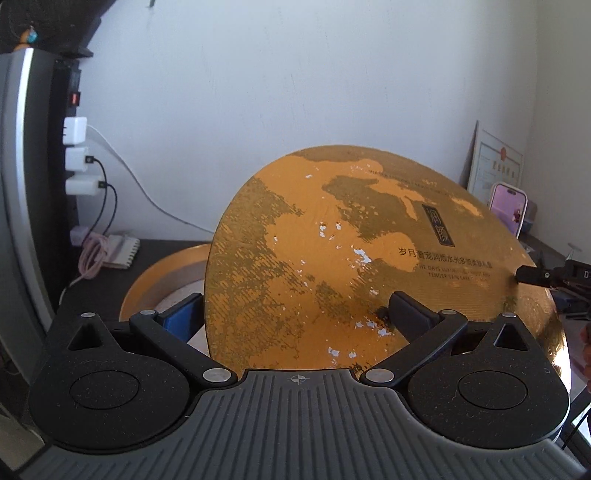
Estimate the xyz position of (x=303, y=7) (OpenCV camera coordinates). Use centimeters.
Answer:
(0.5, -54.2, 49.2)

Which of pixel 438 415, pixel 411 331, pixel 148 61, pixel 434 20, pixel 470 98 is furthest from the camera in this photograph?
pixel 470 98

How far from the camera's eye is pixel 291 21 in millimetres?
501

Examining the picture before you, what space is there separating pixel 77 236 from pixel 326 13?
29.52 inches

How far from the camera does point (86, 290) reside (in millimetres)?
377

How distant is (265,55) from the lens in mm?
524

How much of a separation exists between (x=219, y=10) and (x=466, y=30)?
0.830 metres

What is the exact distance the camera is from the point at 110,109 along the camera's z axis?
0.424 meters

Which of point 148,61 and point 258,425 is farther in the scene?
point 148,61

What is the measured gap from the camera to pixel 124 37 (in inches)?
14.81

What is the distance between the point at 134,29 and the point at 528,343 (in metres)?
0.717

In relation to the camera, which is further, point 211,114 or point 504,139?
point 504,139

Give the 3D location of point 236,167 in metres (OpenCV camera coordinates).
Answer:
(-0.147, -0.153, 0.598)

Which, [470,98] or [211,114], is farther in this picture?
[470,98]

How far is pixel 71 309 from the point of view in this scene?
329 millimetres

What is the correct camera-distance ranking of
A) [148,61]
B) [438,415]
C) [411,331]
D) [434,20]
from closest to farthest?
[438,415] → [411,331] → [148,61] → [434,20]

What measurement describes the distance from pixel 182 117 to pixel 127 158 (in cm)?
14.9

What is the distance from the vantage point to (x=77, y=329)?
6.8cm

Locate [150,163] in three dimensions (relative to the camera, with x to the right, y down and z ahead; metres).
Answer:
(-0.324, -0.155, 0.515)

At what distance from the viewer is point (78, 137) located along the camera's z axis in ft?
1.169

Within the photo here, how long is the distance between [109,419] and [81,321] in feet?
0.172

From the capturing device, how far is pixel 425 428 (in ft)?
0.137

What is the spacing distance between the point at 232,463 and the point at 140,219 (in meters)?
0.640
